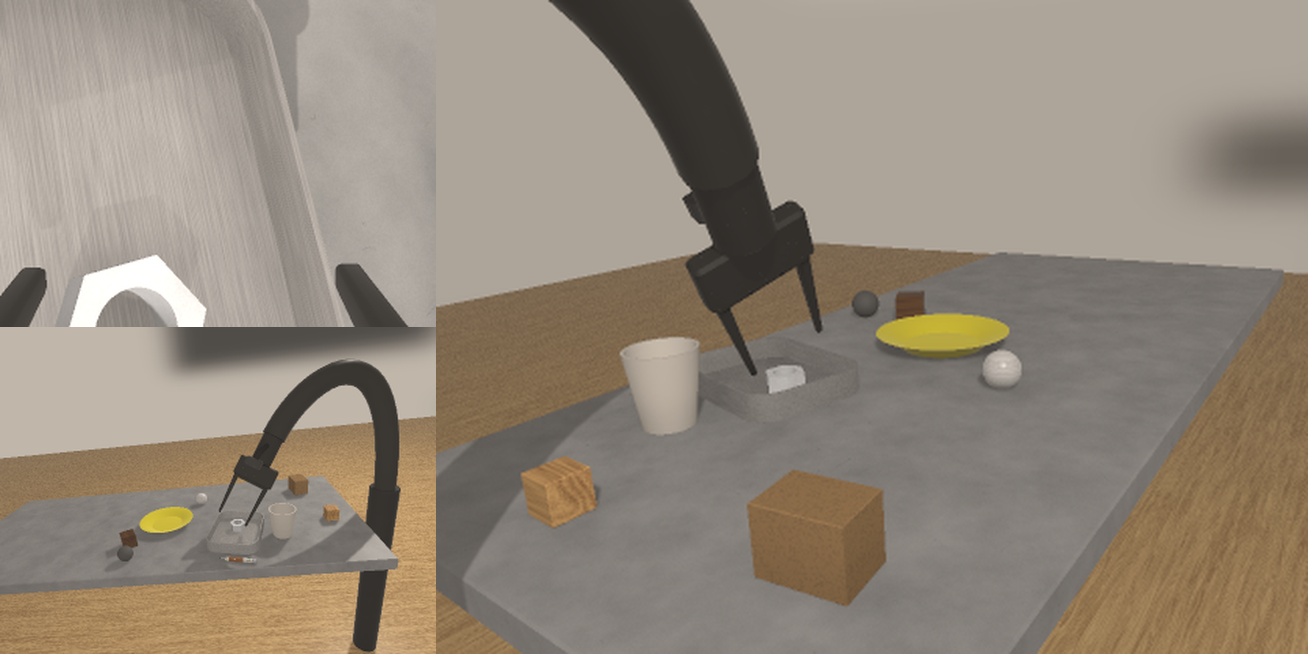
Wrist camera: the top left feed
Let me know the depth of the tray at x=72, y=179. In mm, please. Just the number. -> 192
Estimate the distance between the camera and point x=108, y=182. In mm, please. Just the number. -> 197
the depth at point x=384, y=35 in mm? Just the number. -> 272
camera to point x=364, y=36 distance pls
In mm, please. Just the number. -> 266
Please give distance of the tray at x=72, y=179 from point x=384, y=35. In mm, please. Just the number. -> 162
Point x=370, y=65 and point x=235, y=247: which of them is farther from the lens? -> point x=370, y=65
Judge whether point x=252, y=319 lies more than 100 millimeters away from the camera. -> yes
Tell me the distance between point x=235, y=247 and point x=252, y=319. In mm, please. Just the number. -> 25
